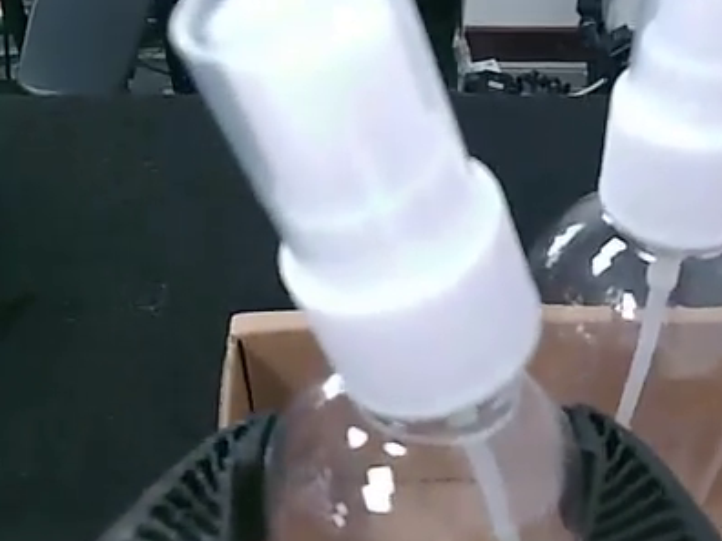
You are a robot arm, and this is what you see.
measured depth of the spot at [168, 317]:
26.7 centimetres.
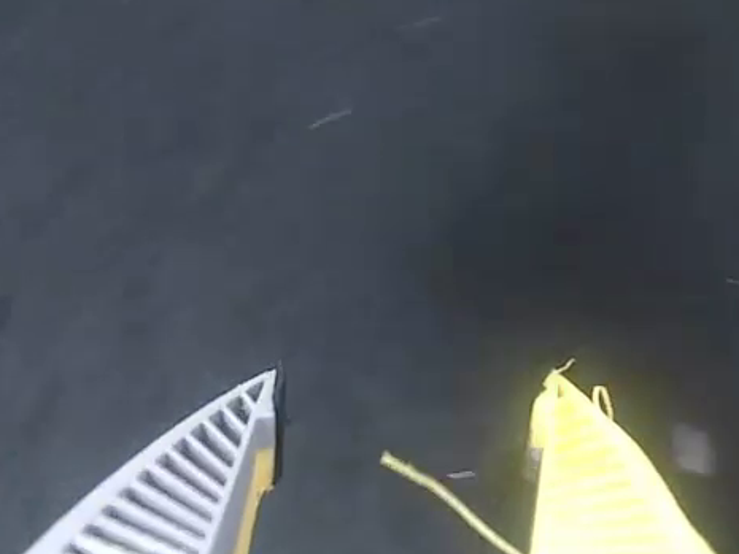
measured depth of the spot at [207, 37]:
28.3 centimetres.
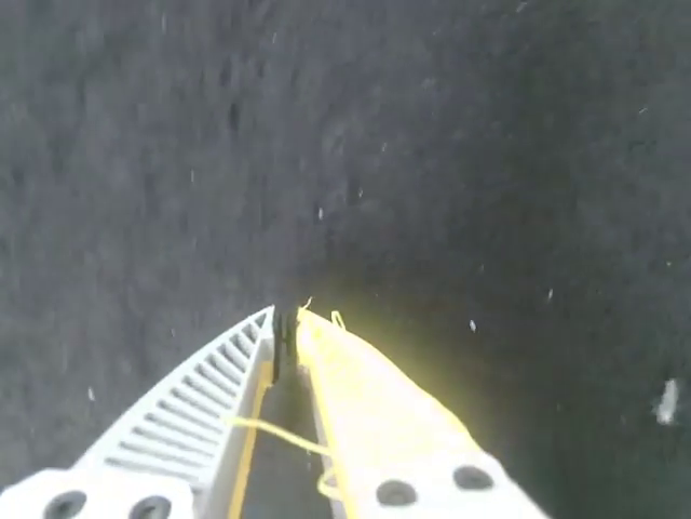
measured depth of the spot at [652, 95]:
17.0 centimetres.
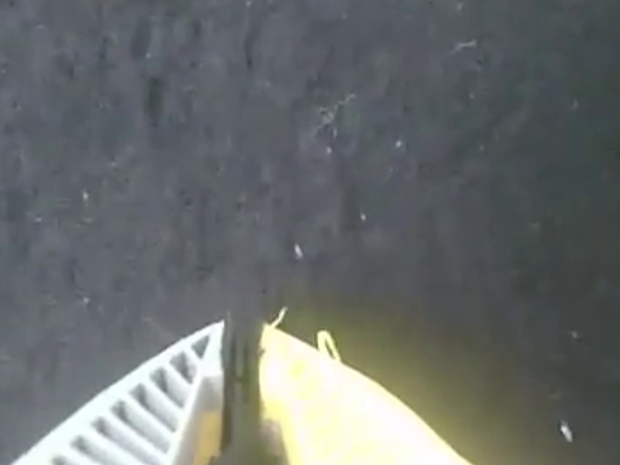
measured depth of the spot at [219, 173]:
16.2 centimetres.
